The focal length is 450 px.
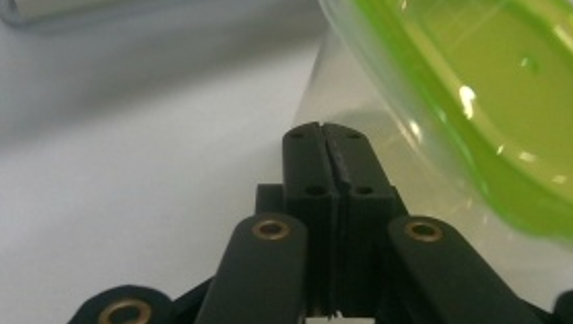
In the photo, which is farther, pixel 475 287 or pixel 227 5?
pixel 227 5

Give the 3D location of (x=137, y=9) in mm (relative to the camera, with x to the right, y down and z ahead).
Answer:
(-57, -59, 173)

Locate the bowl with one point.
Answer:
(536, 122)

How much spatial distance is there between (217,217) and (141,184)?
26 mm

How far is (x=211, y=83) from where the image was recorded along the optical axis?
0.164 m

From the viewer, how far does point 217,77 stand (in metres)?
0.166

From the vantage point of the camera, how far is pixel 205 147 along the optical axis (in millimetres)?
150

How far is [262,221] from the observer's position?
0.082 metres

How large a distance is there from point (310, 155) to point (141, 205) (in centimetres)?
5.8

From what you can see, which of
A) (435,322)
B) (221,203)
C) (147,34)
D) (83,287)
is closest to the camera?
(435,322)

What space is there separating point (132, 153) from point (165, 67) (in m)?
0.038

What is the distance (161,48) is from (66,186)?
6.3cm

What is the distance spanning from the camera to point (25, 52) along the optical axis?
0.153 m

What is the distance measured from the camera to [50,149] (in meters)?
0.138

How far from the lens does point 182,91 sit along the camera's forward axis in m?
0.159

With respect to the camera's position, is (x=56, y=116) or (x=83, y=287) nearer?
(x=83, y=287)

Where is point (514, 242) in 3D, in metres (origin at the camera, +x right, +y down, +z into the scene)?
(0.082, 0.029, 0.159)

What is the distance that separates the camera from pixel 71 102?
0.483ft
